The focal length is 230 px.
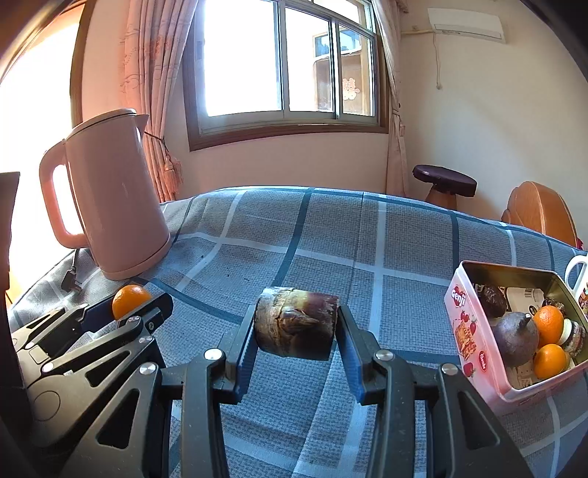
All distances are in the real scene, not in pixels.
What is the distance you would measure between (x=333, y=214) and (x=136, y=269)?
0.939 feet

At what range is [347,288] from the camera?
0.231 m

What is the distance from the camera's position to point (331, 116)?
146.9cm

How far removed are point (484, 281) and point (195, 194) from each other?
1.131 metres

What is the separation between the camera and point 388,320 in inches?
7.63

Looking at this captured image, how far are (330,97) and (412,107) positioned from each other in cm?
107.6

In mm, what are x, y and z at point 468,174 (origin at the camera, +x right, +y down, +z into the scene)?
(1734, -794, 1679)

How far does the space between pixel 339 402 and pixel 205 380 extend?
112 mm

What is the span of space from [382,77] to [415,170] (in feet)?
3.253

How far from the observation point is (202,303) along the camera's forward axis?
219mm

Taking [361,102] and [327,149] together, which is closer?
[327,149]

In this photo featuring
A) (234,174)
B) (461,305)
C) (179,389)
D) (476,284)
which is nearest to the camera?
(179,389)

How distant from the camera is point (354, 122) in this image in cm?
161.9

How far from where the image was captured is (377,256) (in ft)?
0.851

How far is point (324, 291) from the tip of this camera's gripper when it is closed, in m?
0.104

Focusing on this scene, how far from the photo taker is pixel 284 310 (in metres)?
0.098

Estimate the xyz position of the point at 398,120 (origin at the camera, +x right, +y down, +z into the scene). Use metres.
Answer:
(1.004, -1.303, 1.777)

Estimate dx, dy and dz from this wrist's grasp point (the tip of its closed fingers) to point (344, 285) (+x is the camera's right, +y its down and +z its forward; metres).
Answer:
(0.050, -0.003, 0.107)

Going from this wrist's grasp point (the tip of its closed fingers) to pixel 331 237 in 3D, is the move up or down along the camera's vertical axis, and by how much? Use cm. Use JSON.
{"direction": "up", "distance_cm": 5.6}

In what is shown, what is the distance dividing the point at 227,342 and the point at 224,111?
4.139 ft

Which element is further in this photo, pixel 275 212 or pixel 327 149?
pixel 327 149

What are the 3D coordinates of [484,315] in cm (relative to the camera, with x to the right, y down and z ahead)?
(14.5, 4.8, 12.4)

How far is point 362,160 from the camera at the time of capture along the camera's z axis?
178.7cm

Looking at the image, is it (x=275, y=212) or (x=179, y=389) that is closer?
(x=179, y=389)

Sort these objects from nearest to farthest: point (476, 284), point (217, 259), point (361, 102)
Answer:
point (476, 284), point (217, 259), point (361, 102)

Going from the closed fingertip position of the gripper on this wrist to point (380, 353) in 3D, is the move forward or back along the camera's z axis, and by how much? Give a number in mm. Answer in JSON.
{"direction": "back", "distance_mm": 55}

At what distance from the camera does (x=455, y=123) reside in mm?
1535
